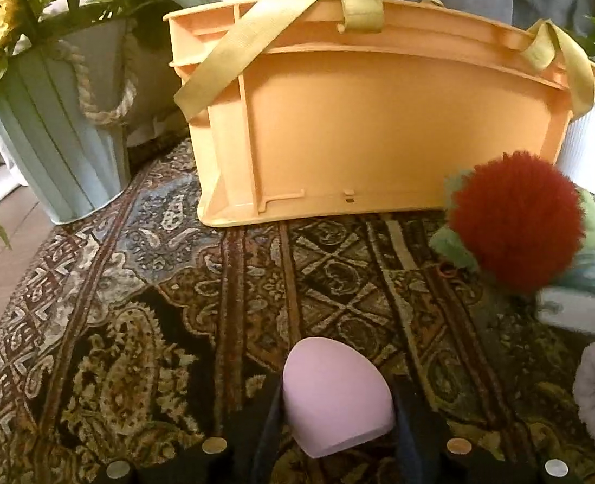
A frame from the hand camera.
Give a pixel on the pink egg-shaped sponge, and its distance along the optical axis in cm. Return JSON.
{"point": [332, 400], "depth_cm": 9.6}
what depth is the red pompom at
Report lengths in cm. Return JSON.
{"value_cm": 13.7}
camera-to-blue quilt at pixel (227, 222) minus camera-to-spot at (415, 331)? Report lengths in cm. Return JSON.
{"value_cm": null}
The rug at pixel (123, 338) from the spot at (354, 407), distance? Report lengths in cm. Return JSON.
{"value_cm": 12.8}
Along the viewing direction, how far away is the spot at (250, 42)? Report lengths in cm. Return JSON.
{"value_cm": 13.6}
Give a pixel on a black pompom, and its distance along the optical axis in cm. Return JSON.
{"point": null, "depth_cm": null}
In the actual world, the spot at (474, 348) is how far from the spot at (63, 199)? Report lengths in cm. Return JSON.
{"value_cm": 32.8}
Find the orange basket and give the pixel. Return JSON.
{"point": [383, 132]}
